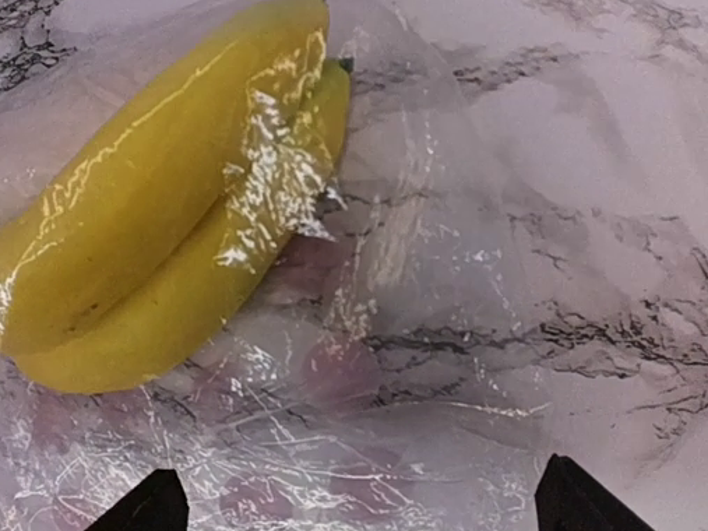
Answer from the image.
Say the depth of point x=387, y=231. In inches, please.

6.2

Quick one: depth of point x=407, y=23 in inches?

6.5

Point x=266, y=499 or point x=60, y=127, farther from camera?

point x=266, y=499

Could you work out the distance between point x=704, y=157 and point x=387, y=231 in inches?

5.1

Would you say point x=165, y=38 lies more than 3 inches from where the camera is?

Yes.

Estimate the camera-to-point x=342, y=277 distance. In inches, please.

6.2

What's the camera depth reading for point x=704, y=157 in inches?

6.0

